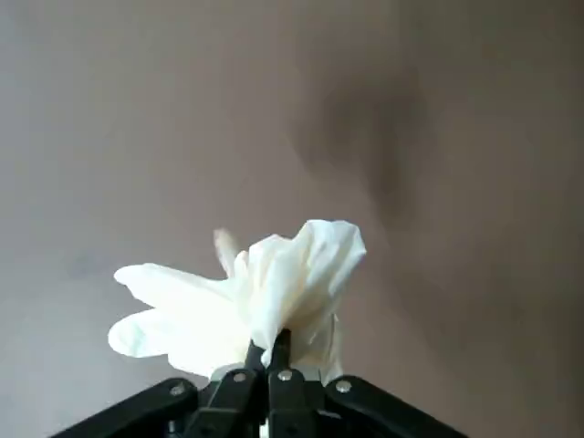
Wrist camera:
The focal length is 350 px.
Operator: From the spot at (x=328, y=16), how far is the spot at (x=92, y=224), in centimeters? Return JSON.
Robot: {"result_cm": 27.7}
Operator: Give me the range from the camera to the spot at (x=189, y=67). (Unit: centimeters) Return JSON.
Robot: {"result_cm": 29.8}
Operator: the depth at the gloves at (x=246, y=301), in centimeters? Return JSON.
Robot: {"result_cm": 15.6}
